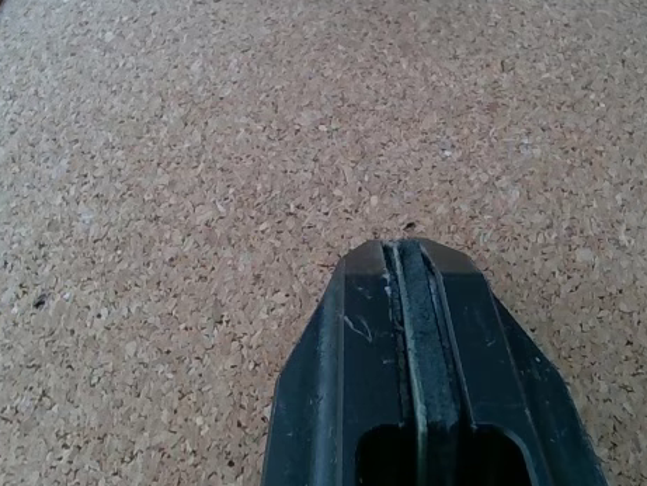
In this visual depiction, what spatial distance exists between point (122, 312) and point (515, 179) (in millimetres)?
84

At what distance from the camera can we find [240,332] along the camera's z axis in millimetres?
105

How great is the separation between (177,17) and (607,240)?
5.15 inches

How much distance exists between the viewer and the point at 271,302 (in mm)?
107

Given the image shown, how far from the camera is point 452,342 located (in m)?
0.067

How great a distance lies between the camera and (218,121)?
135mm

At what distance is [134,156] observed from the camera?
134mm

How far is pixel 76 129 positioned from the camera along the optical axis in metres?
0.142

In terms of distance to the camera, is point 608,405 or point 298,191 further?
point 298,191

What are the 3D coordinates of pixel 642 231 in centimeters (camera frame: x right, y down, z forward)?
(6.1, -0.2, 10.2)

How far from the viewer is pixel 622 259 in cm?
10.0

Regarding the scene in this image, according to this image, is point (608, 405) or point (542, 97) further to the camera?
point (542, 97)

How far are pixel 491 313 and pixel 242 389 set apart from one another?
4.8 cm

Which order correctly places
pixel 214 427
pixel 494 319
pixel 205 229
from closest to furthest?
pixel 494 319 < pixel 214 427 < pixel 205 229

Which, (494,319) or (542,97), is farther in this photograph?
(542,97)

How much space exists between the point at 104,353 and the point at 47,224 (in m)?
0.038

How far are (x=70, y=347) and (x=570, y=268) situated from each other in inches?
3.79

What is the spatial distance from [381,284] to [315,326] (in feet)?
0.038

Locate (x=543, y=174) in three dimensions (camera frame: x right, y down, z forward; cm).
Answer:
(4.6, -1.4, 11.2)

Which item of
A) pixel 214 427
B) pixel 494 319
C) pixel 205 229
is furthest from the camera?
pixel 205 229

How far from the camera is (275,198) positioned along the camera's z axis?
0.395 feet

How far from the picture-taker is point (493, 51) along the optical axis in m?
0.133

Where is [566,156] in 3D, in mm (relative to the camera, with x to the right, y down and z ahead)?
(51, -18, 114)
